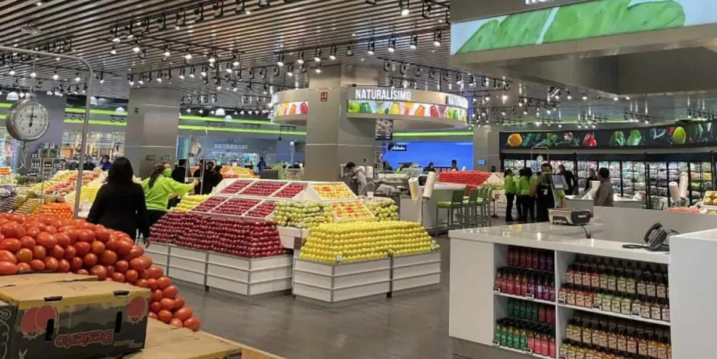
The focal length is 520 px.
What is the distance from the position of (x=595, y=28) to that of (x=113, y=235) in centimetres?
329

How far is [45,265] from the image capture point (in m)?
2.49

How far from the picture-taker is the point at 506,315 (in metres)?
4.42

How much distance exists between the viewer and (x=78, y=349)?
1666 mm

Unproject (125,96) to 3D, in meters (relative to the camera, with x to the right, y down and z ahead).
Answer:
(-9.72, -3.45, 21.77)

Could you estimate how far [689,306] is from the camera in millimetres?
3266

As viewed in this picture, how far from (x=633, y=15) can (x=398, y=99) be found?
905 cm

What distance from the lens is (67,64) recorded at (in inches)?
596

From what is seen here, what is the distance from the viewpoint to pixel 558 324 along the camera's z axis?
3.96 meters

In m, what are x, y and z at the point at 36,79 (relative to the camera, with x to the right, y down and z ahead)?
(-11.09, -3.42, 17.97)

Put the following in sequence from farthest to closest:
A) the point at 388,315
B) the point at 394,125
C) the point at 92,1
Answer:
the point at 394,125
the point at 92,1
the point at 388,315

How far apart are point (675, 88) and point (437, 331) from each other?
3.19 meters

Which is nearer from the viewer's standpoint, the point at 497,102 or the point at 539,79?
the point at 539,79

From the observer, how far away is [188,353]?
1.80 metres

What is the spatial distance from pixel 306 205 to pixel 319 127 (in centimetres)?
616

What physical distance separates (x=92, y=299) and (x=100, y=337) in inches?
5.0

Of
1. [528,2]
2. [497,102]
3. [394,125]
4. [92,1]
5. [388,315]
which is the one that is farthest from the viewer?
[497,102]

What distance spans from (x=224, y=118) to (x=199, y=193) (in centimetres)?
1852

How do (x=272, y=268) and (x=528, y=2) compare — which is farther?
(x=272, y=268)

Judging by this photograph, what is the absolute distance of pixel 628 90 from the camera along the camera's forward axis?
5184 mm

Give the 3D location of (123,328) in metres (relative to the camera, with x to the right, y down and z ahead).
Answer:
(-0.80, 0.51, 1.78)

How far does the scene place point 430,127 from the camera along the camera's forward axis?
15.2 metres

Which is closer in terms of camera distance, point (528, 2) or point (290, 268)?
point (528, 2)
